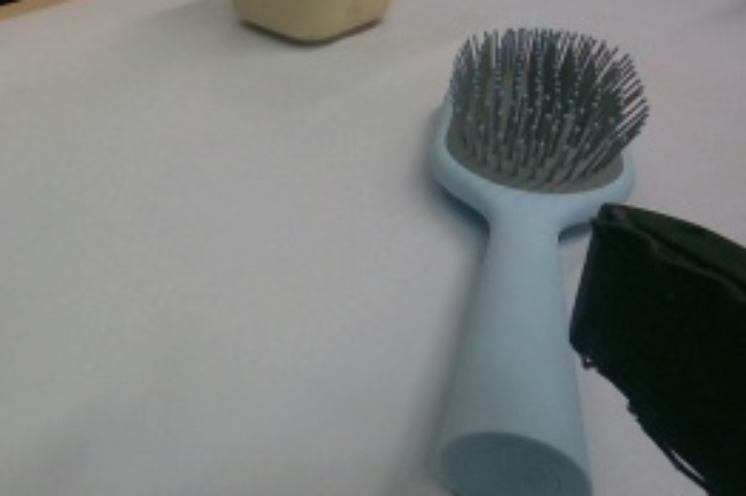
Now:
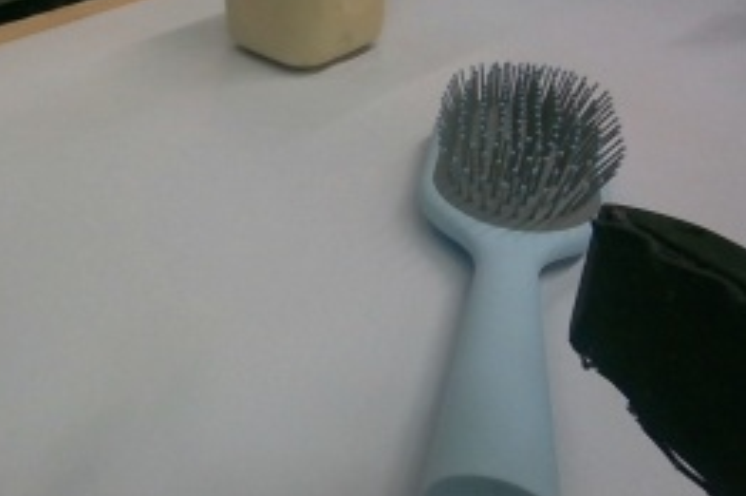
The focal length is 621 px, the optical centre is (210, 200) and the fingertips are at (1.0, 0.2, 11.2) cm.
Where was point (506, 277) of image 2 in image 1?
[523, 240]
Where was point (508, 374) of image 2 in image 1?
[528, 334]
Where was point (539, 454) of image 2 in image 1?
[562, 409]
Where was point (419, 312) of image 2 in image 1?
[431, 280]
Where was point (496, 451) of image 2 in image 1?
[516, 408]
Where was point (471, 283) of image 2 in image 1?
[486, 248]
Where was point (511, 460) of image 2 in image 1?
[532, 415]
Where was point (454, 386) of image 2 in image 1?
[469, 350]
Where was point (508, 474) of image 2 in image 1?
[529, 429]
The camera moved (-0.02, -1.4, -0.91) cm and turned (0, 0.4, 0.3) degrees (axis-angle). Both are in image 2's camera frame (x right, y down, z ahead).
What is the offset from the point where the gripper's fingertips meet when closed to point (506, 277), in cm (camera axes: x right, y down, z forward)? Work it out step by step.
Match in image 1: (523, 240)
Lens distortion: small
Without the rotation = (523, 240) rotated by (0, -0.4, -0.3) degrees = (518, 238)
Disparity in y = 238 − 277 = -39 px
Pixels from centre = 238 − 200 = 38 px
Depth = (focal length × move down − pixels from centre × move ahead) / disparity = (621 × (-1.4) − 38 × (-0.91)) / (-39) = (-869.4 − (-34.58)) / (-39) = -834.82 / (-39) = 21.4 cm
Right of the camera = (x − centre x) × depth / focal length = (506 − 210) × 21.4 / 621 = 10.2 cm
Down from the camera = (y − centre y) × depth / focal length = (277 − 200) × 21.4 / 621 = 2.7 cm
Offset = (right, down, depth) − fingertips = (10.2, 2.7, 21.4) − (1.0, 0.2, 11.2) = (9.2, 2.5, 10.2) cm
Between the fingers? no
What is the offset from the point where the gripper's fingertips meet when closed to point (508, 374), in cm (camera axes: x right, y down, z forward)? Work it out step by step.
Match in image 1: (528, 334)
Lens distortion: small
Without the rotation = (528, 334) rotated by (0, -0.4, -0.3) degrees = (523, 332)
Disparity in y = 332 − 374 = -42 px
Pixels from centre = 332 − 200 = 132 px
Depth = (focal length × move down − pixels from centre × move ahead) / disparity = (621 × (-1.4) − 132 × (-0.91)) / (-42) = (-869.4 − (-120.12)) / (-42) = -749.28 / (-42) = 17.8 cm
Right of the camera = (x − centre x) × depth / focal length = (508 − 210) × 17.8 / 621 = 8.5 cm
Down from the camera = (y − centre y) × depth / focal length = (374 − 200) × 17.8 / 621 = 5.0 cm
Offset = (right, down, depth) − fingertips = (8.5, 5.0, 17.8) − (1.0, 0.2, 11.2) = (7.5, 4.8, 6.6) cm
Between the fingers? no
